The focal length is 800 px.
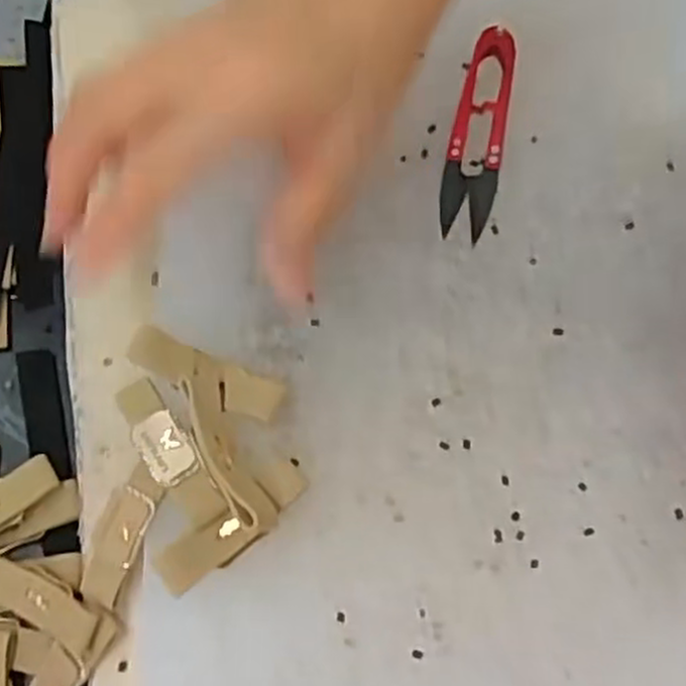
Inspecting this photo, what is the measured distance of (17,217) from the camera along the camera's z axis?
380 millimetres

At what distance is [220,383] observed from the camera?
29.6cm

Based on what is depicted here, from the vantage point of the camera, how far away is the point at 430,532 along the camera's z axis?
0.949 feet

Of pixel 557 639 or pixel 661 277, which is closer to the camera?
pixel 557 639

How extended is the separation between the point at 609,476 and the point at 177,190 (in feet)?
0.613

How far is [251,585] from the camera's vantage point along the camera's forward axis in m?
0.275

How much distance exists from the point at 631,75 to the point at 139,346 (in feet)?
0.820

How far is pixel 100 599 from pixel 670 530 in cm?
20.5

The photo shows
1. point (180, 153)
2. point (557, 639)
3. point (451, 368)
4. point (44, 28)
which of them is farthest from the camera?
point (44, 28)

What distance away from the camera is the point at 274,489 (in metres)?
0.285

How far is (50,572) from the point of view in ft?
0.970

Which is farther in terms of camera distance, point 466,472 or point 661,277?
point 661,277

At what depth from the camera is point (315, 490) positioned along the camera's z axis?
0.288 meters

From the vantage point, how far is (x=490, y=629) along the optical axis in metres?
0.280

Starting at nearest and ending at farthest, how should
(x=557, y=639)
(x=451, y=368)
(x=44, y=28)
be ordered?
1. (x=557, y=639)
2. (x=451, y=368)
3. (x=44, y=28)

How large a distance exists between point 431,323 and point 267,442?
8.1 cm

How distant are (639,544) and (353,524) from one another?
0.102 metres

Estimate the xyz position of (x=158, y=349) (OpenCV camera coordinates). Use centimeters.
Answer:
(-7.0, 0.2, 29.4)

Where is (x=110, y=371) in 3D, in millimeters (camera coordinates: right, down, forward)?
(-95, 12, 317)

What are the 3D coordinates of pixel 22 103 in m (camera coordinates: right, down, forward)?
(-0.162, -0.121, 0.386)

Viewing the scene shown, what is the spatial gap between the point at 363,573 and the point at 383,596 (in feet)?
0.033

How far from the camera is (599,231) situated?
33.8cm
